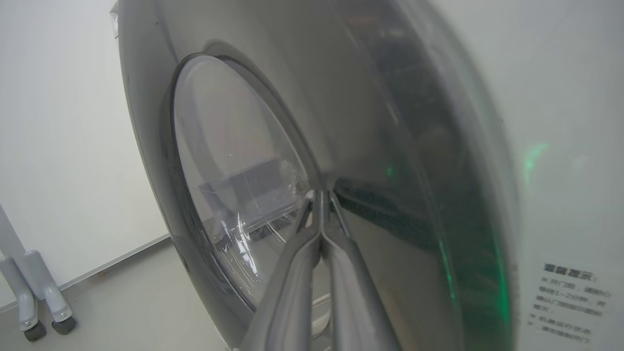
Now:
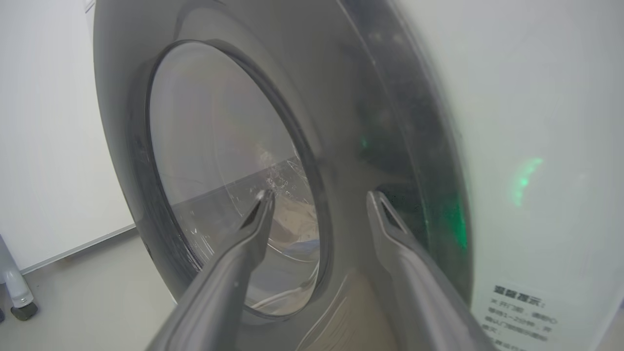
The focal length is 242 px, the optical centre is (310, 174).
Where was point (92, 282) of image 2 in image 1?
[126, 295]
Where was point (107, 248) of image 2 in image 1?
[137, 261]
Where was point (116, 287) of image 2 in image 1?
[150, 300]
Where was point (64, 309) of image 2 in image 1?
[101, 324]
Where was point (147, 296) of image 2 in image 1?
[181, 307]
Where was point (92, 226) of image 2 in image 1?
[123, 241]
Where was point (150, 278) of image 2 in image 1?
[182, 289]
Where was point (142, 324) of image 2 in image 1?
[178, 337]
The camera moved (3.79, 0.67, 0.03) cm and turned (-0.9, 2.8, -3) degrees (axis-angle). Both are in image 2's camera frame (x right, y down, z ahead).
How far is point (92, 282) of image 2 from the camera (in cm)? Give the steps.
Same point in image 1: (126, 295)
Lens distortion: too large to triangulate
Estimated depth ≈ 72.1 cm
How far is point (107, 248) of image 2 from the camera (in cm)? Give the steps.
Same point in image 1: (137, 261)
Lens distortion: small
Without the rotation = (137, 261) rotated by (0.9, -2.8, 3) degrees = (115, 250)
Disparity in x = 115 − 107 = 8 px, too small to triangulate
Estimated depth ≈ 89.1 cm
